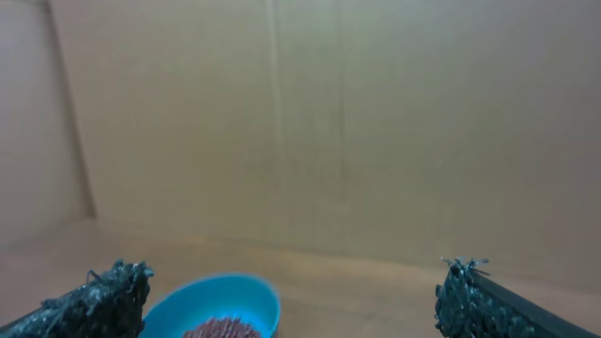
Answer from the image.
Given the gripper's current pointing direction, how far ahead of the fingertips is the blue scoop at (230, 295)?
Approximately 9.6 inches.

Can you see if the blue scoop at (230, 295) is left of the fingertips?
yes

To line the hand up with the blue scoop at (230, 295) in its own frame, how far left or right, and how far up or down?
3.8 inches to the left and 10.8 inches down.

